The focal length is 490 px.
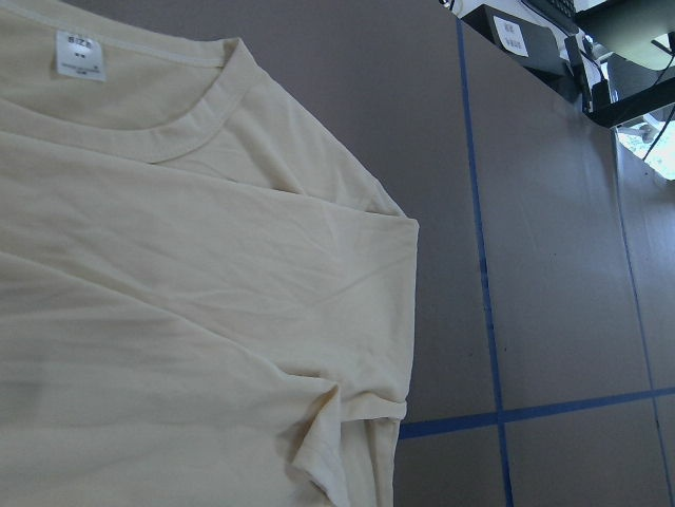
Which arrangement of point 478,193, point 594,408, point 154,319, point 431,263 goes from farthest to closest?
point 594,408 → point 478,193 → point 431,263 → point 154,319

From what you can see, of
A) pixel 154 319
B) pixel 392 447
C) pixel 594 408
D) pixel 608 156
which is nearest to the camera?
pixel 154 319

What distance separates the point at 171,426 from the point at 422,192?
0.872 feet

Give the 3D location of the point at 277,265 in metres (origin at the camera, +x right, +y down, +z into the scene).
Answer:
(-0.035, 0.005, 0.286)

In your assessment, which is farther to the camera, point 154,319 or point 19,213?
point 154,319

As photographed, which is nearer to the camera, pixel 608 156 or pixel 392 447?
pixel 392 447

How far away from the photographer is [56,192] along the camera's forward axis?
0.22m

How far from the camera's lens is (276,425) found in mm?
261

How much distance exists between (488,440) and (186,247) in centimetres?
29.1

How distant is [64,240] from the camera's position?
0.21 m

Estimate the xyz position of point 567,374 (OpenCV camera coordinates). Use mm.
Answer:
(241, 124, 514)

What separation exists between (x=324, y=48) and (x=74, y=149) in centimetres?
20.3

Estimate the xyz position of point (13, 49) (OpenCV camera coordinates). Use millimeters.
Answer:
(-146, -93, 218)

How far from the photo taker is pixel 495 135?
0.51m

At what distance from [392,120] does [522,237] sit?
204mm

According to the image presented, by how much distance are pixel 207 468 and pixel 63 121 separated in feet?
0.58

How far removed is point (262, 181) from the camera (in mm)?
297

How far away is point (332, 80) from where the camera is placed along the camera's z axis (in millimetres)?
359

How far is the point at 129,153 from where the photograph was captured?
0.803 feet

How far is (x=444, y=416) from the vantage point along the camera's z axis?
36.6 cm

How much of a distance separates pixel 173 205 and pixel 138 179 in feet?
0.07

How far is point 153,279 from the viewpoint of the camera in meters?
0.24
